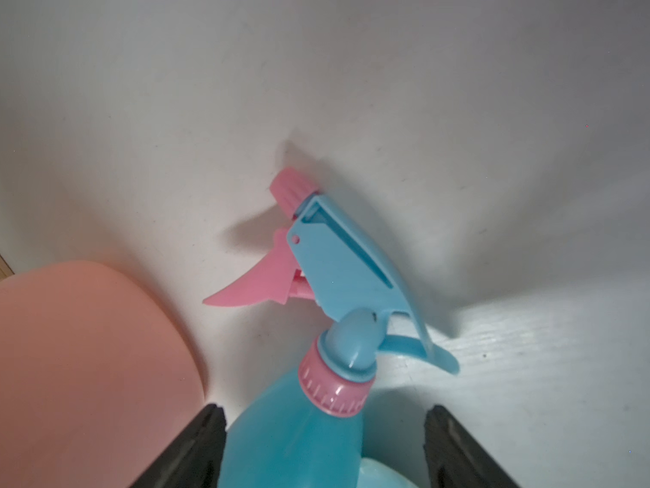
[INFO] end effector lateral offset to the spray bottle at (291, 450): 1.1 centimetres to the left.
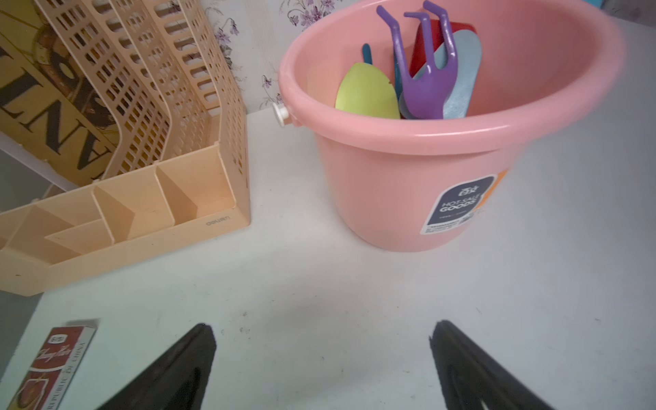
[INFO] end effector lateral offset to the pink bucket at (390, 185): 4.6 centimetres to the right.
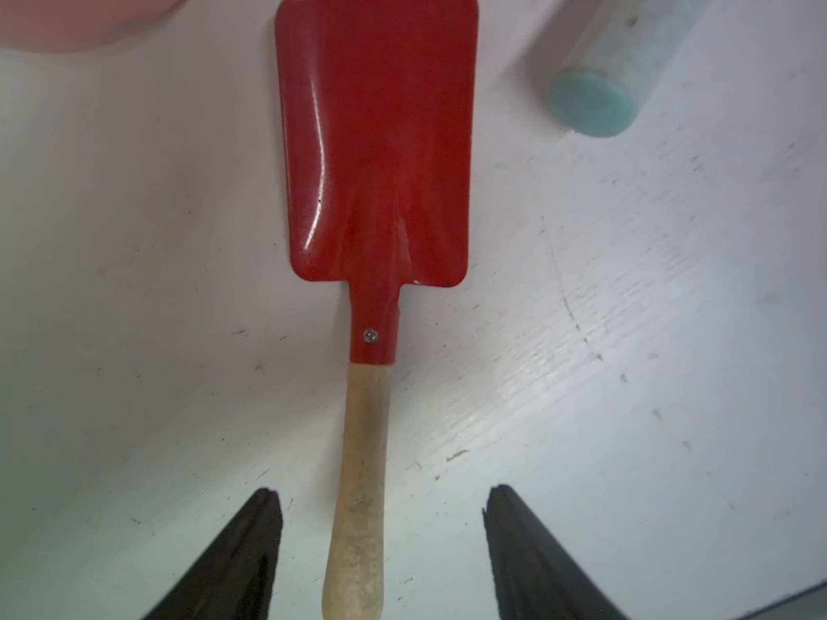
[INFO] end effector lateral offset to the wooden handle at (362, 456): 0.8 centimetres to the left.
